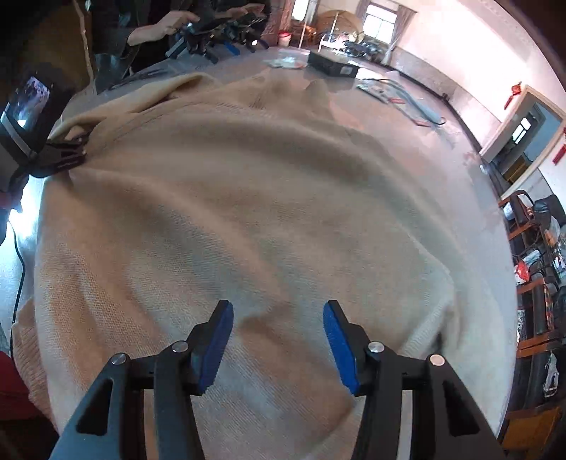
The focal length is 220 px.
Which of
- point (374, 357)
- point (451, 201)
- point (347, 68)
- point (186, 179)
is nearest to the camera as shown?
point (374, 357)

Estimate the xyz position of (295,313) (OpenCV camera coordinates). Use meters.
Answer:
(0.011, 0.044, 0.139)

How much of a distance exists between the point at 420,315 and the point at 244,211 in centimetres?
16.7

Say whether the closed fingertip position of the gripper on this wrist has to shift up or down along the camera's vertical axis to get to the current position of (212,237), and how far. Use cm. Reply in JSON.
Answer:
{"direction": "up", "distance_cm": 4.2}

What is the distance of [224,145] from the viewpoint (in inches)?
7.26

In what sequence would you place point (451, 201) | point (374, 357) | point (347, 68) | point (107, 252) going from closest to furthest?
point (374, 357)
point (107, 252)
point (451, 201)
point (347, 68)

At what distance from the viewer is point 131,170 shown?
154mm

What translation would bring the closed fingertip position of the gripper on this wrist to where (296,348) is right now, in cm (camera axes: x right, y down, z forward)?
(1.0, 3.1, 0.2)

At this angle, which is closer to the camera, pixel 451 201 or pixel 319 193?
pixel 319 193

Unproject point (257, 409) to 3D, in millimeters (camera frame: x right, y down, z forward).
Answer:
(-14, 103, 109)

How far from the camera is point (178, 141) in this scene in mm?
176

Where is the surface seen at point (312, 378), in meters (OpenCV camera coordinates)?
(0.022, 0.088, 0.124)

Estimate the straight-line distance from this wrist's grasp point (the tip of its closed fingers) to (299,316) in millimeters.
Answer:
18

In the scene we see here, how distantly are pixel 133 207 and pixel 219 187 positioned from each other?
0.07m

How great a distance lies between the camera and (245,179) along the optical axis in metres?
0.18

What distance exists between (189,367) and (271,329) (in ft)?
0.24

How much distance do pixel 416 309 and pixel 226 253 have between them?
15.6 centimetres

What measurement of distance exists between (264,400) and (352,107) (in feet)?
1.47

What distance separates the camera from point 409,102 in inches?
17.71

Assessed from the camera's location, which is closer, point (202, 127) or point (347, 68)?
point (202, 127)

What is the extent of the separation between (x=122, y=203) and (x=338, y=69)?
58.1cm

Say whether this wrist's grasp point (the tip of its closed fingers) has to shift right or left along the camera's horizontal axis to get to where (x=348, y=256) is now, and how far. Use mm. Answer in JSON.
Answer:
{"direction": "right", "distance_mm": 53}

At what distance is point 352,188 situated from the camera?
197 millimetres

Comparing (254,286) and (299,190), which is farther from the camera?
(299,190)

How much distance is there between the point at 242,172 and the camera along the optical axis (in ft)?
0.59

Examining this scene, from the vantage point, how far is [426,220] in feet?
0.66

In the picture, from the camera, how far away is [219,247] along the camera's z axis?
0.458ft
